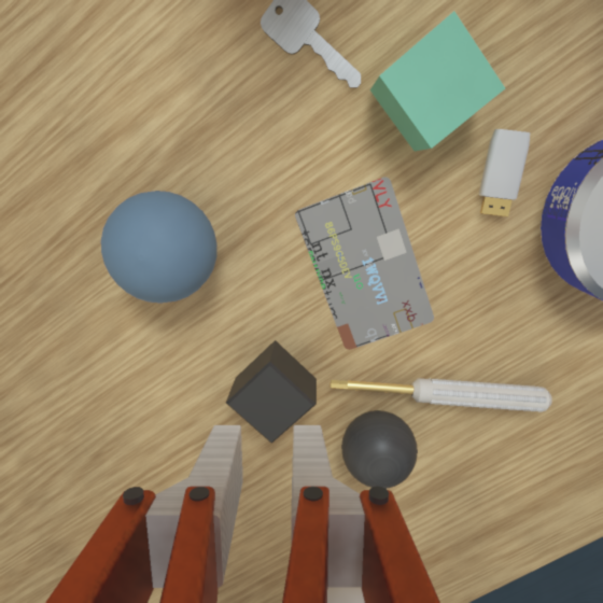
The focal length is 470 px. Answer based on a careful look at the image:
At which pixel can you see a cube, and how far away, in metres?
[272,392], 0.246 metres

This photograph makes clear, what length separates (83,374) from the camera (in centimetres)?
28.5

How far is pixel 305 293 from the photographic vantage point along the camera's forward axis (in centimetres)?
26.7

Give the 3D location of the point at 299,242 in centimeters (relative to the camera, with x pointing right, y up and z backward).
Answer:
(-0.1, 3.2, -25.9)

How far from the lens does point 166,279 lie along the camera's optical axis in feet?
0.701

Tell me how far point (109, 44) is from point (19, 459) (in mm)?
255

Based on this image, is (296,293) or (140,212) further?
(296,293)

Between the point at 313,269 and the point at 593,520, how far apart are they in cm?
24.4

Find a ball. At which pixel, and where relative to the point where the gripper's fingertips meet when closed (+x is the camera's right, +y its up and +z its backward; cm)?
[158,247], offset (-5.3, 7.1, -6.2)

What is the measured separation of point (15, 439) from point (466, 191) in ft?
1.022

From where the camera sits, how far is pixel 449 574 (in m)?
0.317

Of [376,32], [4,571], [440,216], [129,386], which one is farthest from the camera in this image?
[4,571]

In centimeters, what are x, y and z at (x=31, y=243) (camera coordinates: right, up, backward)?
(-15.2, 3.2, -26.4)

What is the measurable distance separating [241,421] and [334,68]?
0.205m

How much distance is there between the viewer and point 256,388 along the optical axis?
24.6 cm

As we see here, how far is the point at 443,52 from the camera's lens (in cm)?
19.7

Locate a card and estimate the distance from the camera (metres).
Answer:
[365,263], 0.260 metres

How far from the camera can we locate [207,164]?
24.9 cm

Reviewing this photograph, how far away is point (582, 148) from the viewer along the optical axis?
0.791 feet

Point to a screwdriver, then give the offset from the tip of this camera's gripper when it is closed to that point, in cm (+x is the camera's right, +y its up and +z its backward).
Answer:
[462,393], offset (10.1, -0.5, -12.0)

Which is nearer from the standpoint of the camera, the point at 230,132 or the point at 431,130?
the point at 431,130

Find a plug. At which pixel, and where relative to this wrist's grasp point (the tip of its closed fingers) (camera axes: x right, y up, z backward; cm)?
(503,170), offset (11.3, 11.4, -9.3)

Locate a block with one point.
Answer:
[436,84]
